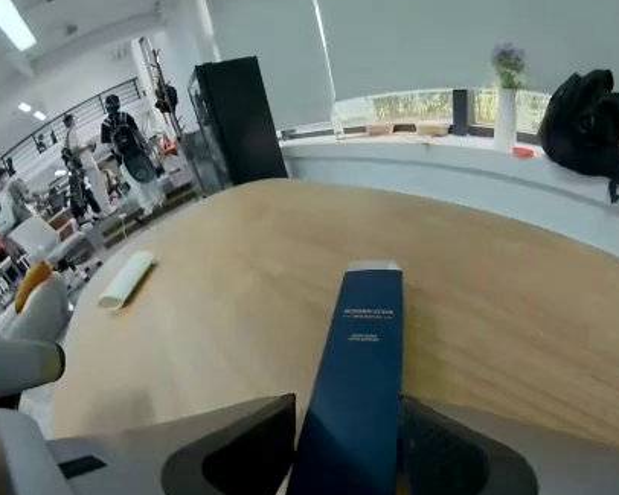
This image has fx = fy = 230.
**Give me the range from the camera to the long dark-blue box located at (363, 390).
A. 267mm
B. 48mm
C. 150mm
D. 85mm**
D

**Give the 3D distance separating the long dark-blue box located at (363, 390) and the spot at (502, 223).
A. 236mm
B. 375mm**
A

**Estimate the true distance between the spot at (522, 306) and the spot at (195, 157).
A. 5494mm
B. 1572mm
C. 10271mm
D. 2939mm**
D

**ok so the spot at (392, 387) and the spot at (522, 306), which one is further away from the camera in this shot
A. the spot at (522, 306)
B. the spot at (392, 387)**
A

**What's the distance to the spot at (502, 223) from the camera position?
A. 437mm
B. 295mm
C. 200mm
D. 646mm**
C

**Judging from the image, how far is the spot at (302, 375) from the spot at (392, 387)?
A. 84mm
B. 58mm**
B

**Compare the spot at (302, 375) with the spot at (180, 302): which one is closer to the camera?
A. the spot at (302, 375)
B. the spot at (180, 302)**
A

